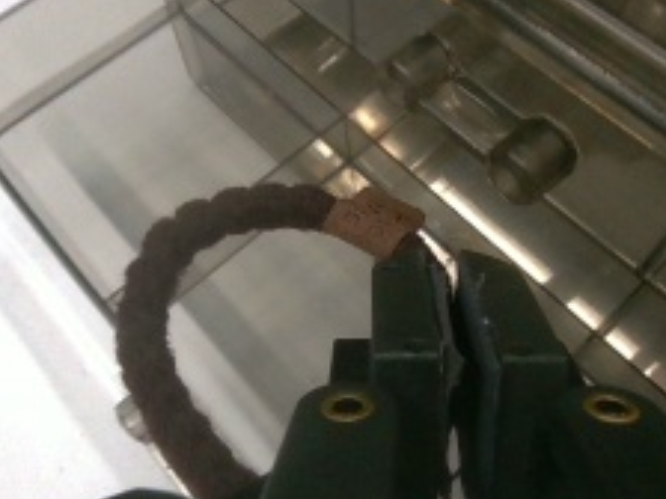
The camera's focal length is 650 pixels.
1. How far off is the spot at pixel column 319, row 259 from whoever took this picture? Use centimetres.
Measured from the camera, the spot at pixel column 319, row 259 is 19.3 cm away.
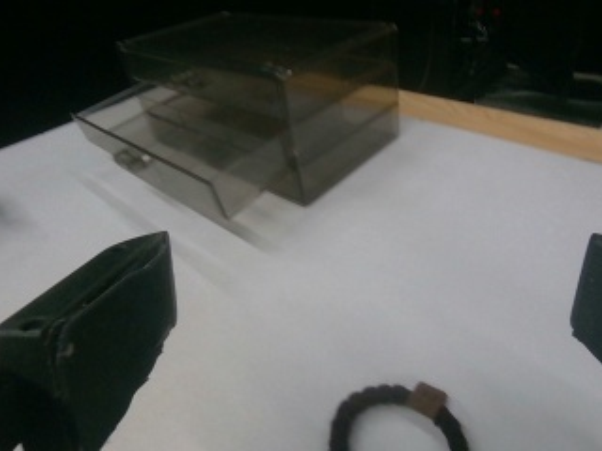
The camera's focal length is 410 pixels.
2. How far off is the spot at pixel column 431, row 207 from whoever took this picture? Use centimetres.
Measured from the camera, the spot at pixel column 431, row 207 is 29.9 cm away.
